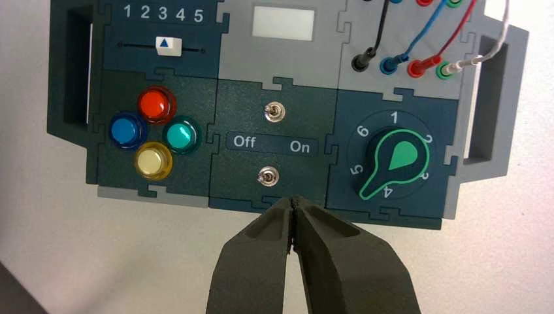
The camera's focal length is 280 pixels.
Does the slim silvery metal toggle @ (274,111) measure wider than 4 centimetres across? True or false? False
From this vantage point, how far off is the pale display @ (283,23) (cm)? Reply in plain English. The pale display @ (283,23) is at a depth of 22.7 centimetres.
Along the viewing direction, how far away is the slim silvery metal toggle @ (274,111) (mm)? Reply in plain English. In camera coordinates, the slim silvery metal toggle @ (274,111) has a depth of 232 millimetres.
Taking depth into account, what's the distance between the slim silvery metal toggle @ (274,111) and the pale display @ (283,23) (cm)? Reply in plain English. The distance separating the slim silvery metal toggle @ (274,111) and the pale display @ (283,23) is roughly 7.2 centimetres.
